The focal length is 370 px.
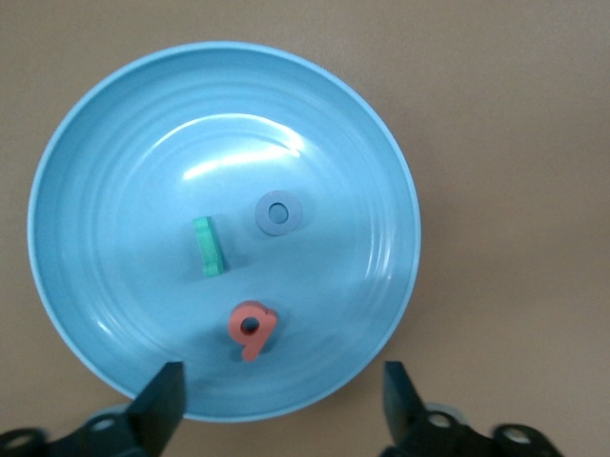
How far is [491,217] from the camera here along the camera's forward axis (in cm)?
22.7

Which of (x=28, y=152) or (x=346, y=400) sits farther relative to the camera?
(x=346, y=400)

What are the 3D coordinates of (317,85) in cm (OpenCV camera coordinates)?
(0.5, -7.4, 18.5)

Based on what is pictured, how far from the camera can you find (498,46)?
0.214 meters

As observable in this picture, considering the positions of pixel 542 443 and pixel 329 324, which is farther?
pixel 329 324

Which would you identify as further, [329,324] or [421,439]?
[329,324]

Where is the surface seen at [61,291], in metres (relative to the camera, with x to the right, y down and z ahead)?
(-0.125, 0.030, 0.185)

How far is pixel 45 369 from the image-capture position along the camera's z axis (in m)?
0.208

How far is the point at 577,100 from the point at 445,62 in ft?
0.287

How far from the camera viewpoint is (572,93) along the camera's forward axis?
222 millimetres

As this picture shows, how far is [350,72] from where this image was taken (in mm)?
207

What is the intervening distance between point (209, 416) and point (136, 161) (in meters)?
0.141

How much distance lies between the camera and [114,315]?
0.197 metres

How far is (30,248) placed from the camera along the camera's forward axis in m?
0.175

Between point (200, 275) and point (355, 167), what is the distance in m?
0.105

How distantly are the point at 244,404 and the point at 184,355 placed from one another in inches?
1.70

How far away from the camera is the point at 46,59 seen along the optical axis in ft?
0.618

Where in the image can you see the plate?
[124,143]
